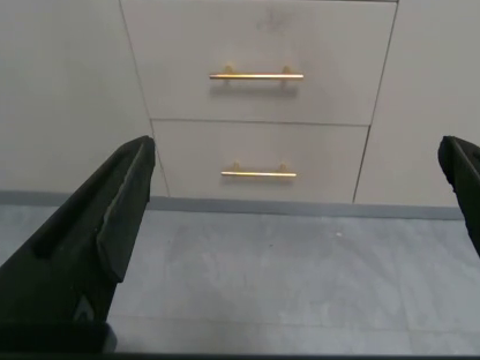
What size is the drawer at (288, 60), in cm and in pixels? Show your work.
True span ≈ 39.6 cm
Edge pixels: (136, 56), (382, 64)
Apparent span = √((382 - 136)² + (64 - 56)²) = 246 px
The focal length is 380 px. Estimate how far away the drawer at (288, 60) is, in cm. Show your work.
Distance from the camera = focal length · true span / apparent span = 380 · 39.6 / 246 = 61.2 cm
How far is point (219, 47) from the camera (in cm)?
59.3
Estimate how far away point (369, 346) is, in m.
0.728
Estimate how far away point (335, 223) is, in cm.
92.6
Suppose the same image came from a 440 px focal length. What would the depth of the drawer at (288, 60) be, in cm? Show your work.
Distance from the camera = focal length · true span / apparent span = 440 · 39.6 / 246 = 70.8 cm
